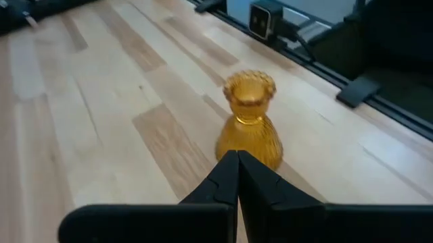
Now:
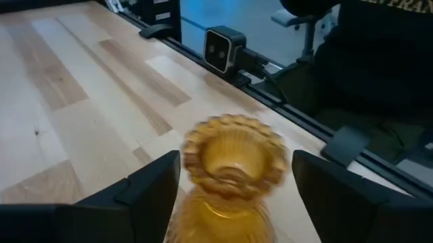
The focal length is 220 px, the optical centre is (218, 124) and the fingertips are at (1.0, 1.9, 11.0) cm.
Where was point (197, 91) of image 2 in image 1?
[243, 55]
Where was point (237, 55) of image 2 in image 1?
[275, 24]
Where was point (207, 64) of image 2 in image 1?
[251, 32]
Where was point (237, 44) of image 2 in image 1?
[275, 14]
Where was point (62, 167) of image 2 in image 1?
[161, 107]
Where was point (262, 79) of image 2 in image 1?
[296, 42]
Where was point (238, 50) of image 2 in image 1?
[276, 20]
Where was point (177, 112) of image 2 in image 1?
[229, 71]
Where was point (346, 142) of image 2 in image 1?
[358, 89]
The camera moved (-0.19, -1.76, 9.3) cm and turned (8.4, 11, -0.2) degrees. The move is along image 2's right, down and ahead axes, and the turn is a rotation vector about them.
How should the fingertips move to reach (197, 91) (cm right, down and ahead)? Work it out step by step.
Match in image 1: (243, 55)
Lens distortion: small
Without the rotation = (243, 55) rotated by (-8.4, -11, 0.2) degrees = (201, 89)
Shift in x = 201 - 197 = 4 px, too small to triangulate
Estimated depth ≈ 26.6 cm
Right of the camera = (x - centre x) · depth / focal length = (197 - 218) · 26.6 / 220 = -2.5 cm
Down from the camera = (y - centre y) · depth / focal length = (91 - 124) · 26.6 / 220 = -4.0 cm
From the fingertips = (right, down, depth) - fingertips = (-2.5, -4.0, 26.6) - (1.0, 1.9, 11.0) = (-3.5, -5.9, 15.6) cm
Between the fingers? no
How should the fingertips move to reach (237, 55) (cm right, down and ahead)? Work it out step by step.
Match in image 1: (275, 24)
Lens distortion: small
Without the rotation = (275, 24) rotated by (-8.4, -11, 0.2) degrees = (230, 63)
Shift in y = 63 - 55 = 8 px, too small to triangulate
Estimated depth ≈ 26.2 cm
Right of the camera = (x - centre x) · depth / focal length = (237 - 218) · 26.2 / 220 = 2.3 cm
Down from the camera = (y - centre y) · depth / focal length = (55 - 124) · 26.2 / 220 = -8.2 cm
From the fingertips = (right, down, depth) - fingertips = (2.3, -8.2, 26.2) - (1.0, 1.9, 11.0) = (1.3, -10.1, 15.2) cm
Between the fingers? no
